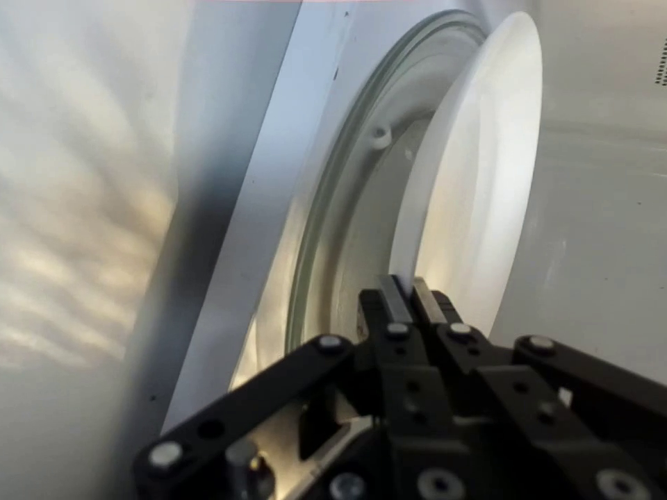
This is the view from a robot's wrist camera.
Q: Quick one: the point at (125, 339) or the point at (540, 380), which is farther out from the camera?
A: The point at (125, 339).
Q: distance from camera to the point at (259, 276)? Round it.
A: 19 cm.
Q: The point at (226, 103) — depth? Round it.
A: 20 cm.
